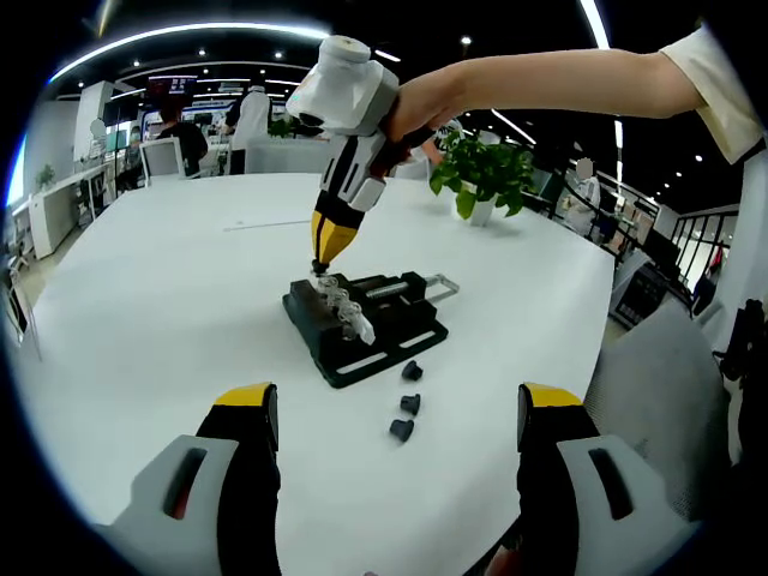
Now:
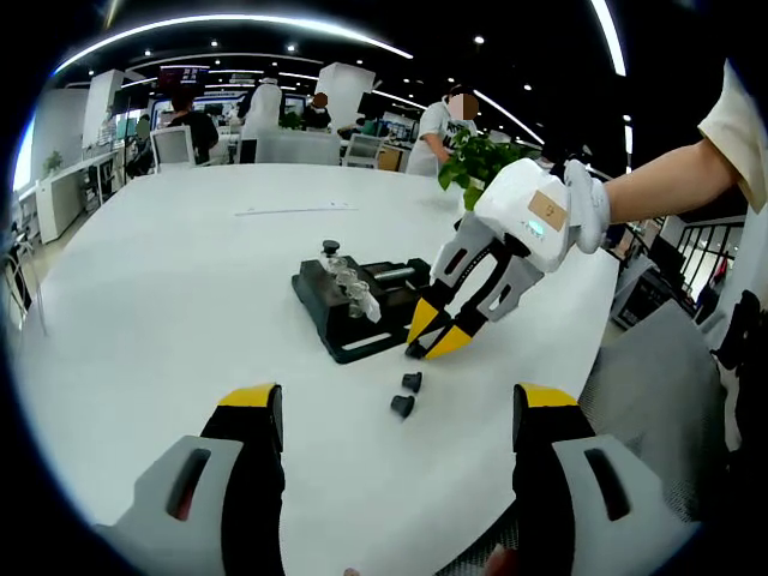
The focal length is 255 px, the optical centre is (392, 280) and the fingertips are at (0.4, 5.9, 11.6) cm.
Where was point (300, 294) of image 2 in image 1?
[292, 315]
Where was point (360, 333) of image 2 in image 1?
[355, 355]
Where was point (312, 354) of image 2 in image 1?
[306, 378]
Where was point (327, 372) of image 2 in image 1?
[321, 396]
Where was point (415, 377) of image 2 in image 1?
[414, 399]
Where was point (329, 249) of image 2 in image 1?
[319, 268]
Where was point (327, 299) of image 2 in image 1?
[318, 321]
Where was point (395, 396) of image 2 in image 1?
[394, 421]
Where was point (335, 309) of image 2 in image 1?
[327, 332]
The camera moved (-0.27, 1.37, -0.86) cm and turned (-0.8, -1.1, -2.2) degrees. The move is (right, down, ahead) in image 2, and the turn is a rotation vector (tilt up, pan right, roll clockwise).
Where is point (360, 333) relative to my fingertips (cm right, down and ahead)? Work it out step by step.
Match in image 1: (355, 355)
Lens distortion: too large to triangulate
Depth ≈ 24.1 cm
Right of the camera = (x − centre x) × depth ÷ focal length = (360 − 392) × 24.1 ÷ 255 = -3.0 cm
Down from the camera = (y − centre y) × depth ÷ focal length = (333 − 280) × 24.1 ÷ 255 = 5.0 cm
Offset = (right, down, depth) − fingertips = (-3.0, 5.0, 24.1) − (0.4, 5.9, 11.6) = (-3.4, -0.9, 12.5) cm
Between the fingers? no
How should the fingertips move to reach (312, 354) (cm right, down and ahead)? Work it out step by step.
Match in image 1: (306, 378)
Lens distortion: too large to triangulate
Depth ≈ 21.3 cm
Right of the camera ≈ -7.1 cm
Down from the camera ≈ 6.7 cm
Offset = (right, down, depth) − fingertips = (-7.1, 6.7, 21.3) − (0.4, 5.9, 11.6) = (-7.5, 0.8, 9.7) cm
Between the fingers? no
